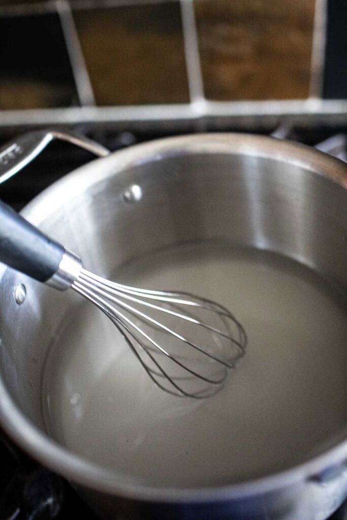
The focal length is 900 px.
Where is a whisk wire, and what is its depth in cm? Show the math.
Position in the image: (153, 347)
Opposite edges: (78, 277), (228, 370)
Span in pixels = √((228 − 78)² + (370 − 277)²) = 176 px
Physical span ≈ 11.5 cm
Distance = focal length × physical span ÷ span in pixels = 900 × 11.5 ÷ 176 = 58.8 cm
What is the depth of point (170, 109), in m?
0.711
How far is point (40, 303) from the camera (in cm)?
58.3
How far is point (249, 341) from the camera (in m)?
0.608
